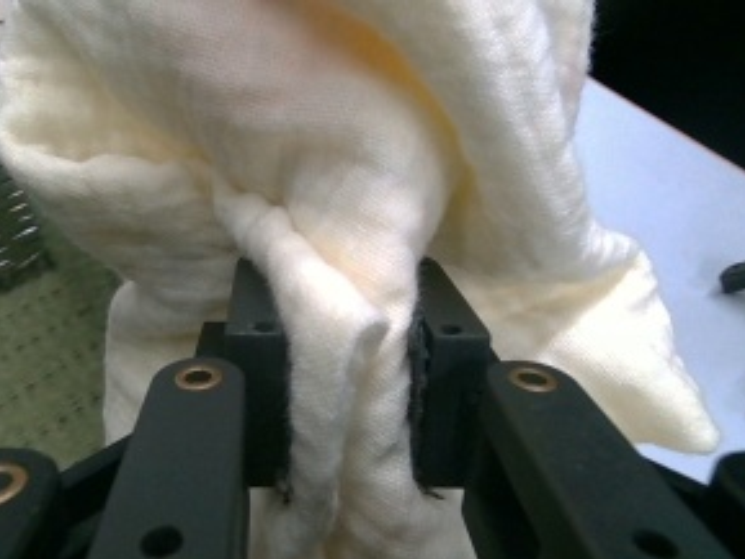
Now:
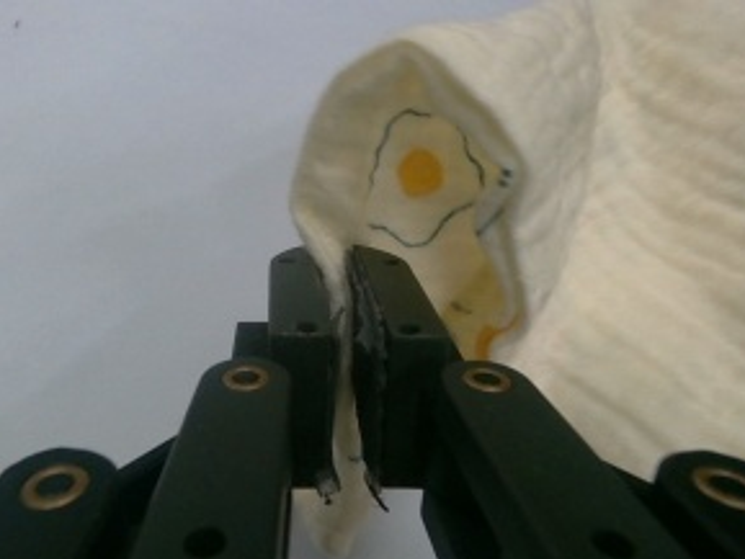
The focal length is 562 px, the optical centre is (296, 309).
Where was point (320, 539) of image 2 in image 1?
hidden
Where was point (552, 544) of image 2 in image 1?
on the gripper
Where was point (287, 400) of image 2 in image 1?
on the gripper
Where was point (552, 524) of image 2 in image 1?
on the gripper
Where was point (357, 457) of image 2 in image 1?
on the gripper
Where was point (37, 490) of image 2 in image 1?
on the gripper
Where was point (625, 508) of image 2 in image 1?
on the gripper
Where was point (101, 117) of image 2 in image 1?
hidden
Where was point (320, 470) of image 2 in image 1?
on the gripper
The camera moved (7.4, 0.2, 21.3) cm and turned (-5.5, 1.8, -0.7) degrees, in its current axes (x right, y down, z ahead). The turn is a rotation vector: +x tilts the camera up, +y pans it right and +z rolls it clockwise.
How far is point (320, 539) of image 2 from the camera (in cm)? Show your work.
Match in image 1: hidden, so can't triangulate
Estimated depth ≈ 10.6 cm
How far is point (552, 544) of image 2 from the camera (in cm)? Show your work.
Match in image 1: it moves with the camera, so can't triangulate
Estimated depth ≈ 4.9 cm
